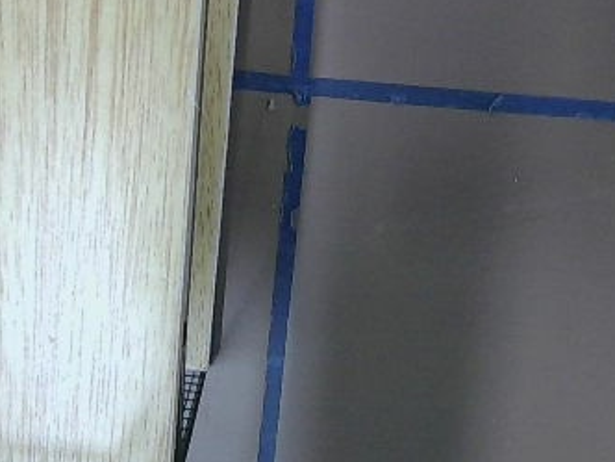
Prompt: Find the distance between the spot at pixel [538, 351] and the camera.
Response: 507 millimetres

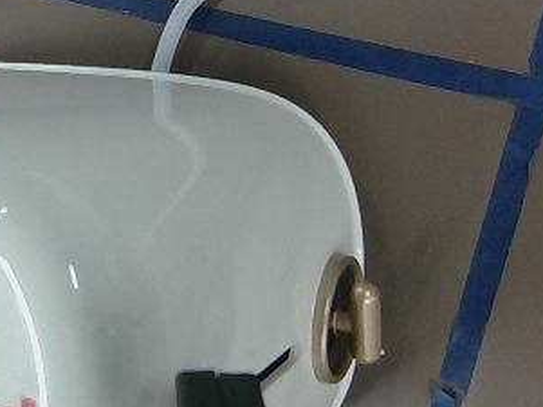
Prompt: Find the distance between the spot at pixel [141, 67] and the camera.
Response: 327 millimetres

